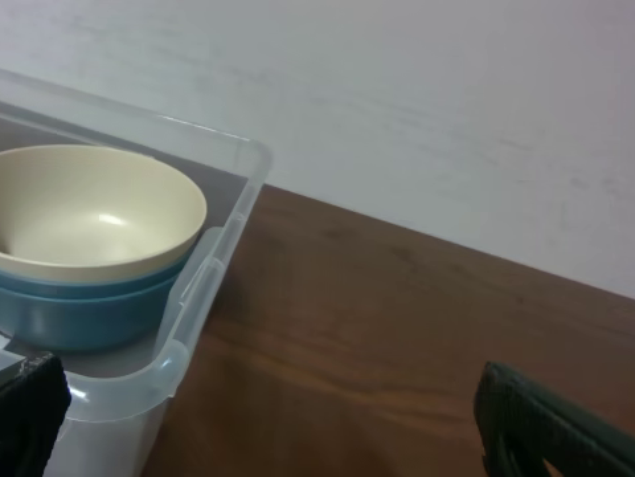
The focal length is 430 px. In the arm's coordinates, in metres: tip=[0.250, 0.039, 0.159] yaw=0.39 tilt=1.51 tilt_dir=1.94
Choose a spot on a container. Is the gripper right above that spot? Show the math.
Container: pixel (126, 378)
Spot straight below the gripper: below the image
Gap right in the image ~ -0.038 m
Gap up in the image ~ 0.030 m
Image right, in the arm's axes = (cos(yaw), sin(yaw)) = (cos(0.39), sin(0.39)) = (0.925, 0.380)
Image up, in the arm's axes = (-sin(yaw), cos(yaw)) = (-0.380, 0.925)
Move = gap right * image right + gap up * image up = -0.038 * (0.925, 0.380) + 0.030 * (-0.380, 0.925) = (-0.047, 0.013) m
Goal = tip + move = (0.250, 0.039) + (-0.047, 0.013) = (0.203, 0.052) m
Length of the move = sqrt((-0.047)**2 + 0.013**2) = 0.049 m
Lined up (within 0.02 m)? 0.049 >= 0.02, so no
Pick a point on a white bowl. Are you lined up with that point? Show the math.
White bowl: pixel (70, 213)
Spot straight below the gripper: below the image
Gap right in the image ~ -0.147 m
Gap up in the image ~ 0.260 m
Image right, in the arm's axes = (cos(yaw), sin(yaw)) = (cos(0.39), sin(0.39)) = (0.925, 0.380)
Image up, in the arm's axes = (-sin(yaw), cos(yaw)) = (-0.380, 0.925)
Move = gap right * image right + gap up * image up = -0.147 * (0.925, 0.380) + 0.260 * (-0.380, 0.925) = (-0.235, 0.185) m
Goal = tip + move = (0.250, 0.039) + (-0.235, 0.185) = (0.015, 0.224) m
Length of the move = sqrt((-0.235)**2 + 0.185**2) = 0.299 m
Lined up (within 0.02 m)? 0.299 >= 0.02, so no
